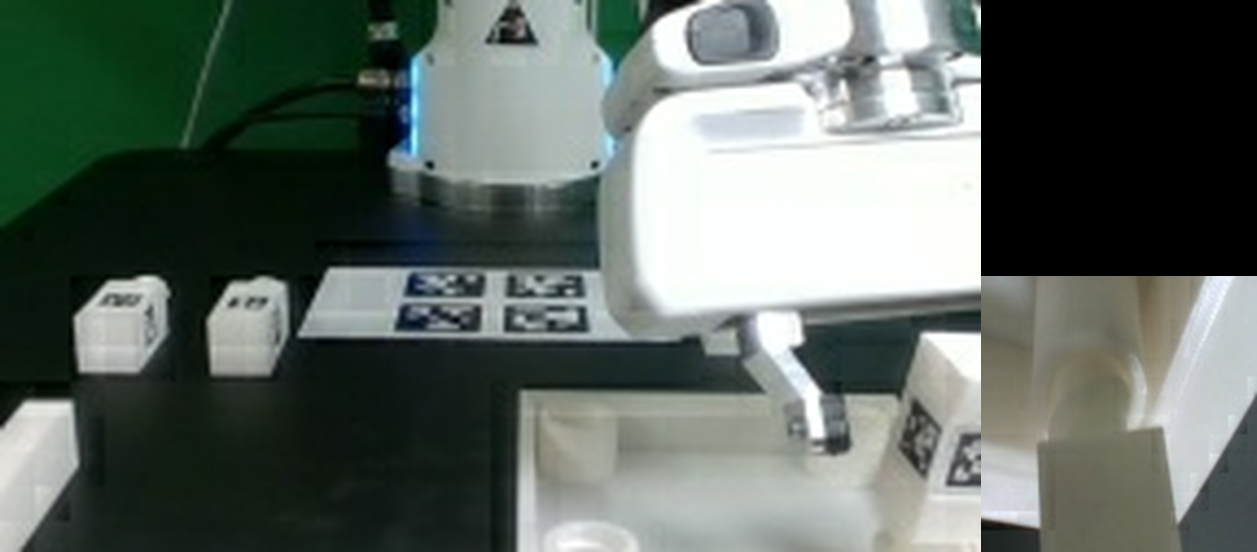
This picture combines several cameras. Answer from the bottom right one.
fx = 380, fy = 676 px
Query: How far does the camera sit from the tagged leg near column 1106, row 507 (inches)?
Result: Roughly 3.4in from the viewpoint.
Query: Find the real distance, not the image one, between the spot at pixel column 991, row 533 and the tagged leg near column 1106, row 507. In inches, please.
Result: Around 5.2in, point to point.
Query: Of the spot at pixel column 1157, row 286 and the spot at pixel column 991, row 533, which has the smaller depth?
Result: It looks like the spot at pixel column 1157, row 286 is nearer.
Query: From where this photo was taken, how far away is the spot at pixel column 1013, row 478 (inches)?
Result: Maybe 4.9in.
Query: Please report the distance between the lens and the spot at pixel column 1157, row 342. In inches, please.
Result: 4.5in or so.
